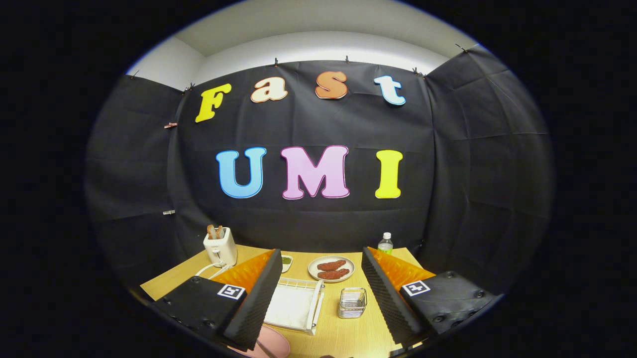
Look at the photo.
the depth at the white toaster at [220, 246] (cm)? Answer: 55.4 centimetres
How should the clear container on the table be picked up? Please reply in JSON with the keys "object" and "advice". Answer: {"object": "clear container", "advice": "Grip it gently by opposite sides and keep it level while lifting."}
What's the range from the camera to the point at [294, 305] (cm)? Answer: 39.4 centimetres
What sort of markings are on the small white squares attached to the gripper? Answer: They have black, blocky patterns that look like square tracking markers.
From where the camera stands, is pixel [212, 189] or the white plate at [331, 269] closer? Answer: The white plate at [331, 269]
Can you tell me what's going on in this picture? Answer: A fisheye view shows a two-fingered gripper over a wooden table with a plate of brown food-like items, a clear container and a bottle, in front of a black curtain with colourful letters spelling "Fast UMI".
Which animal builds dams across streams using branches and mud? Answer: Beavers build dams across streams using branches and mud.
